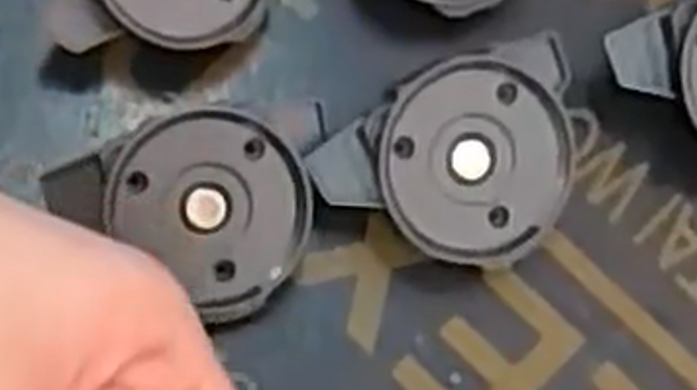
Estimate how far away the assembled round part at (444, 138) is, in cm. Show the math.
Opposite edges: (310, 153), (579, 152)
True span ≈ 5.8 cm
Span in pixels = sqrt((579 - 310)^2 + (153 - 152)^2) = 269 px
Focal length ≈ 1400 px
Depth = focal length * true span / span in pixels = 1400 * 5.8 / 269 = 30.2 cm
